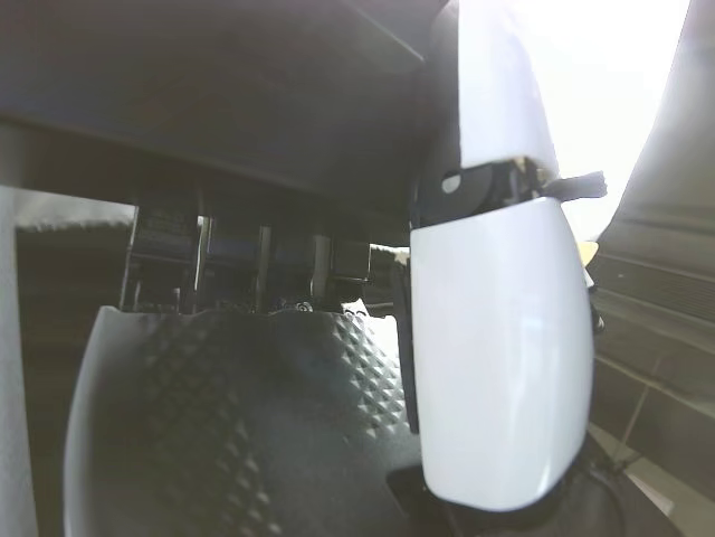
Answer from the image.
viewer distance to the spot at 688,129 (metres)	1.40
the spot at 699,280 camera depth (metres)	1.47
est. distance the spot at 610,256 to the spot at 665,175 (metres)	0.40
